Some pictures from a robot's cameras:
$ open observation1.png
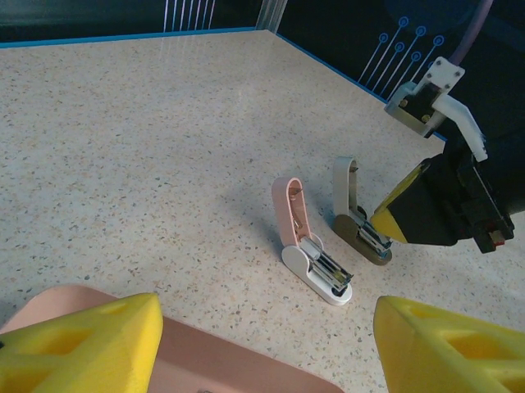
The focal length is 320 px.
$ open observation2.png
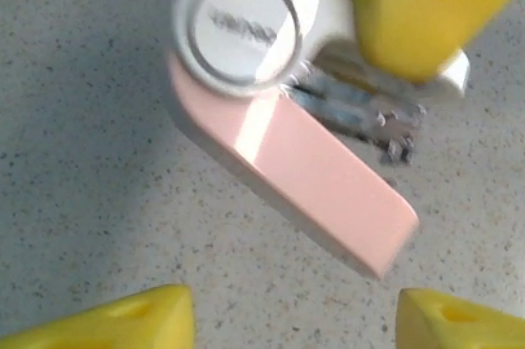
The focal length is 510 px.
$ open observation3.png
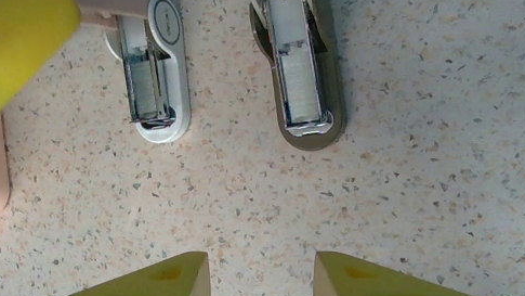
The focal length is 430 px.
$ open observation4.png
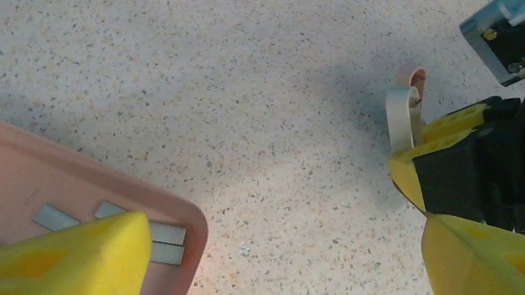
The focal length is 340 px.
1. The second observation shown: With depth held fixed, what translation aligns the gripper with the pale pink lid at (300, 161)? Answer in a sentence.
In the plane at right angles to the fingers, the tool must move to align with the pale pink lid at (300, 161) by 0.1 cm right and 2.5 cm up.
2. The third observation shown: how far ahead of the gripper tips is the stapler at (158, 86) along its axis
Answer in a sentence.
The along-axis distance from the fingertips to the stapler at (158, 86) works out to 11.1 cm.
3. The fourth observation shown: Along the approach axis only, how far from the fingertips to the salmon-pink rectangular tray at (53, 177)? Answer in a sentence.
The remaining forward travel before the fingers are even with the salmon-pink rectangular tray at (53, 177) is 12.2 cm.
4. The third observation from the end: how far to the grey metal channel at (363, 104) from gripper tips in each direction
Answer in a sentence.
In gripper coordinates, the offset from the fingertips to the grey metal channel at (363, 104) is 1.4 cm right, 3.1 cm up and 2.6 cm forward.
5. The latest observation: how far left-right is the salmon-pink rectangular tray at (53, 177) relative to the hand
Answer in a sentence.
Measured sideways from the fingers, the position of the salmon-pink rectangular tray at (53, 177) is 16.6 cm left.
